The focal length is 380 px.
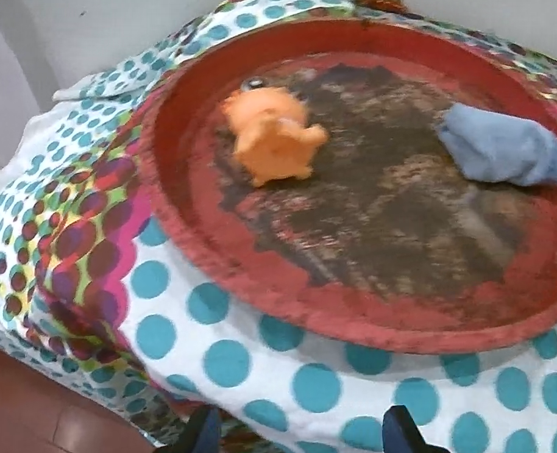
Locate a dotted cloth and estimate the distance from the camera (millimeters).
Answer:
(368, 391), 161 millimeters

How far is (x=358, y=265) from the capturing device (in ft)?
0.663

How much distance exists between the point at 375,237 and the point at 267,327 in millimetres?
82

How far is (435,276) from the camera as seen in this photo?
7.76 inches

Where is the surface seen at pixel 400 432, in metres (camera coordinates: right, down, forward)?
(0.033, 0.055, 0.086)

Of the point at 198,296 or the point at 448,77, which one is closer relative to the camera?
the point at 198,296

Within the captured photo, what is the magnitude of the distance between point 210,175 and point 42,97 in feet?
2.543

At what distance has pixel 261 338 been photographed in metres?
0.179

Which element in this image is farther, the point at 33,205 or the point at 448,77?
the point at 33,205

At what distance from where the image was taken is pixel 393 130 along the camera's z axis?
273 mm

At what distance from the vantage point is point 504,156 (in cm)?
21.9

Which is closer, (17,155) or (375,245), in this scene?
(375,245)

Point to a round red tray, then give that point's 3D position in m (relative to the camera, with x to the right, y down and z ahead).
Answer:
[185,233], at (-0.043, 0.002, 0.172)

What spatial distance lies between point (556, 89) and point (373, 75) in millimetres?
250

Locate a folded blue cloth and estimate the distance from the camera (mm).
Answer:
(505, 147), 217 mm

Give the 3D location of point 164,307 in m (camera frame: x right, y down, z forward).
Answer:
(-0.062, 0.042, 0.191)

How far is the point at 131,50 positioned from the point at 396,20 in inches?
18.07

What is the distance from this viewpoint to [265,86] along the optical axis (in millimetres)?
235

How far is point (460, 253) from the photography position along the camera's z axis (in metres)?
0.206

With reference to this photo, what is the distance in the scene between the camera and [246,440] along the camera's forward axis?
287 mm

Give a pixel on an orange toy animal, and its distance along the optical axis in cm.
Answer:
(273, 135), 20.4 cm
